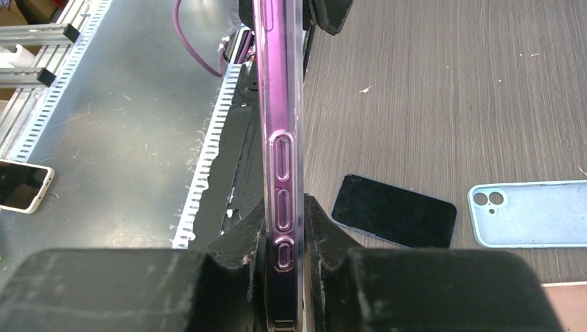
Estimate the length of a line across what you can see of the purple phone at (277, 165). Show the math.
Real span ≈ 1.0 cm
Edges: (263, 166), (302, 164)
Apparent span = sqrt((302 - 263)^2 + (166 - 164)^2) = 39 px
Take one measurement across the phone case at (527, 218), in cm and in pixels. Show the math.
Real span ≈ 7.9 cm
Edges: (527, 182), (528, 247)
Apparent span = sqrt((528 - 527)^2 + (247 - 182)^2) = 65 px
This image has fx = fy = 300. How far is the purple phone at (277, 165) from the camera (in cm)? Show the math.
Distance = focal length * real span / apparent span = 300 * 1.0 / 39 = 7.7 cm
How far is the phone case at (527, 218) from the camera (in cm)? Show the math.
Distance = focal length * real span / apparent span = 300 * 7.9 / 65 = 36.5 cm
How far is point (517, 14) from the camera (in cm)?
45.9
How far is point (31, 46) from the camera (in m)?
0.652
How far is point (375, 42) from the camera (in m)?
0.490
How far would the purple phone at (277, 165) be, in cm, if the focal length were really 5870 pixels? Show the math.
Distance = focal length * real span / apparent span = 5870 * 1.0 / 39 = 150.5 cm
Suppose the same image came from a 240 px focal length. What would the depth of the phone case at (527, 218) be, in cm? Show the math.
Distance = focal length * real span / apparent span = 240 * 7.9 / 65 = 29.2 cm
